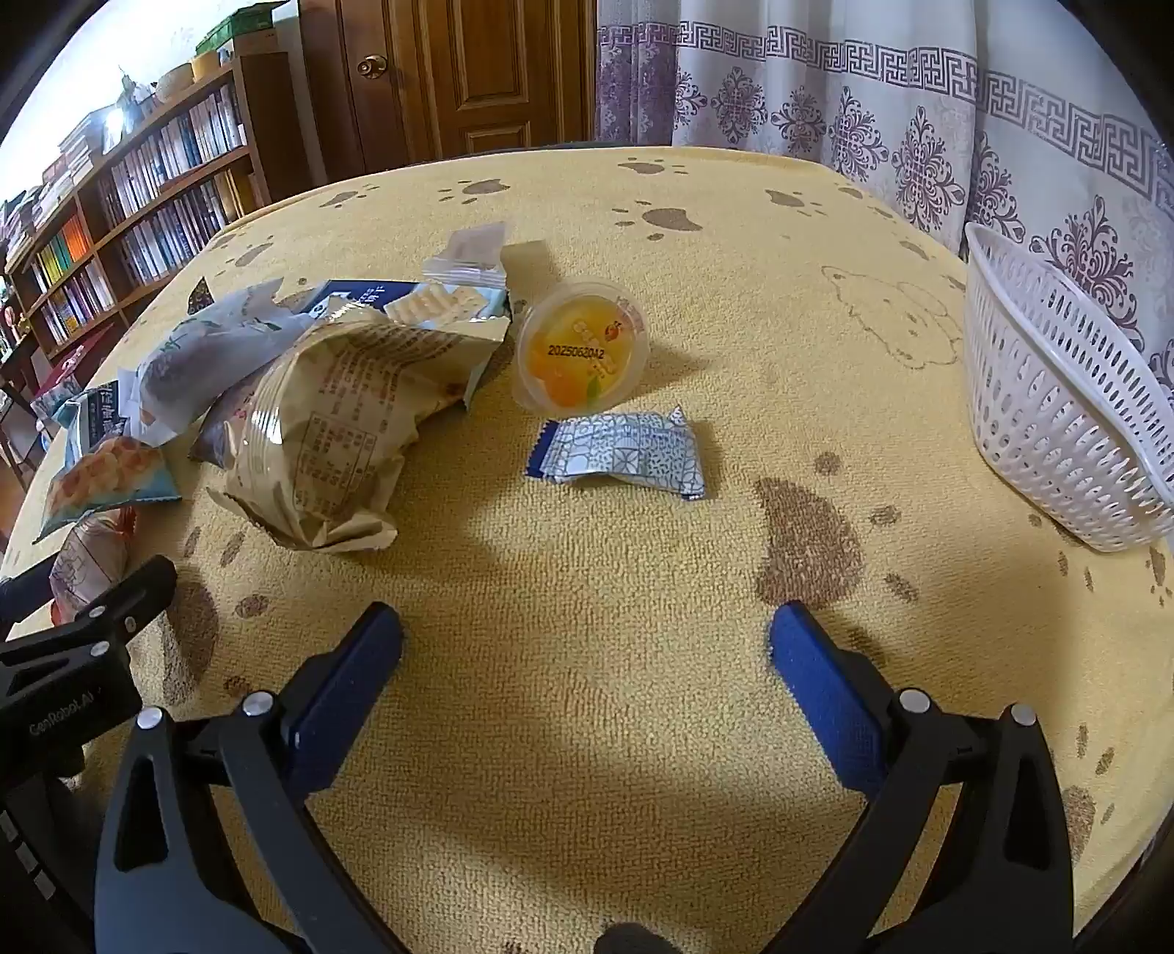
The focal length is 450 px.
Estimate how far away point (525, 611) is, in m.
0.114
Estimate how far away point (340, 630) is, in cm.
10.9
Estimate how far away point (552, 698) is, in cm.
10.0
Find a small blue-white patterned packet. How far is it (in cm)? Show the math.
Pixel: (642, 448)
Edge pixels: (539, 435), (698, 455)
Apparent size = sqrt((698 - 539)**2 + (455 - 435)**2) = 160 px
Physical size ~ 4.9 cm
Distance = focal length * physical size / apparent size = 450 * 4.9 / 160 = 13.8 cm
